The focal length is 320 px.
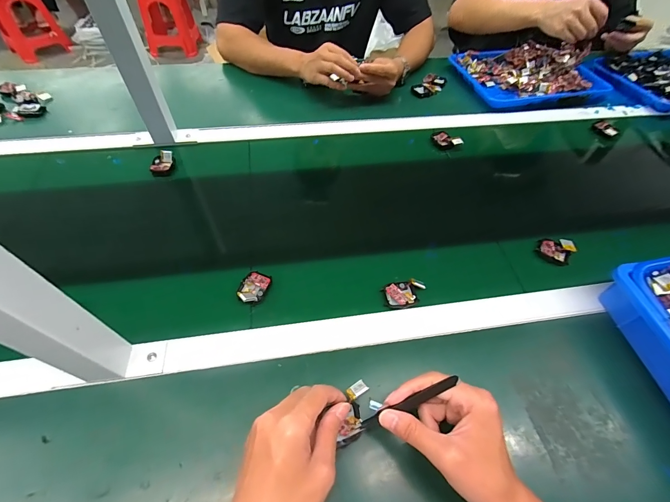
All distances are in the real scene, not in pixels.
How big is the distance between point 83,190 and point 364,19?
0.807m

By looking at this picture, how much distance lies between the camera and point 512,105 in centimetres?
75.2

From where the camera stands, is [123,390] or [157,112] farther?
[157,112]

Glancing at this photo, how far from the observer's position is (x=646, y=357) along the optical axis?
390mm

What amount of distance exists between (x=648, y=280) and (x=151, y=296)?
2.065 feet

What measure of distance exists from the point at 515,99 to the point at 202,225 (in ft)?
2.676

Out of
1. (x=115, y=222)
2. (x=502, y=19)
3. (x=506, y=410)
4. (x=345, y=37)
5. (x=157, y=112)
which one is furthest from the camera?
(x=345, y=37)

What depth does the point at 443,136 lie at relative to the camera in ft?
2.152

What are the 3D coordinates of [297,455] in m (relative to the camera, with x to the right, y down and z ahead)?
(-0.030, 0.160, 0.252)

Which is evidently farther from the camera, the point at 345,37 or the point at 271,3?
the point at 345,37

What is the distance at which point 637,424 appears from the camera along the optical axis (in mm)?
369

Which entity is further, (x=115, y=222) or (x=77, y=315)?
(x=115, y=222)

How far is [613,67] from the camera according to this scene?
823mm

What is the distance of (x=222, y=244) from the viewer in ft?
2.959

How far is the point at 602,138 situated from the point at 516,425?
66.6 centimetres

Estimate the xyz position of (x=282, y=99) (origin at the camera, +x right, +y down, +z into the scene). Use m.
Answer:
(-0.126, -0.363, 0.774)

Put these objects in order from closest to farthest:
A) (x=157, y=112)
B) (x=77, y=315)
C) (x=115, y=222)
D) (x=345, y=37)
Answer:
(x=77, y=315) → (x=157, y=112) → (x=115, y=222) → (x=345, y=37)

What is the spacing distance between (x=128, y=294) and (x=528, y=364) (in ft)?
1.651

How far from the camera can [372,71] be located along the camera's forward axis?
2.235 feet

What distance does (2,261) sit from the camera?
0.750ft

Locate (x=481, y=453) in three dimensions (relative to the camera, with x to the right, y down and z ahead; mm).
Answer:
(121, 168, 267)

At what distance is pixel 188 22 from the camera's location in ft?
7.447

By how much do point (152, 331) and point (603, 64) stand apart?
118.0 centimetres
